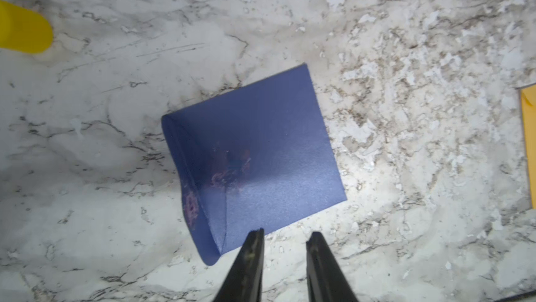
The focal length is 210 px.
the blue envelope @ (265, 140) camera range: 163 mm
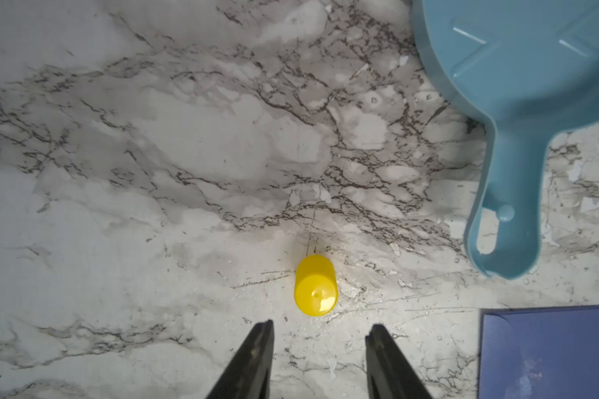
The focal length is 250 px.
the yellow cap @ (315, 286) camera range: 138 mm
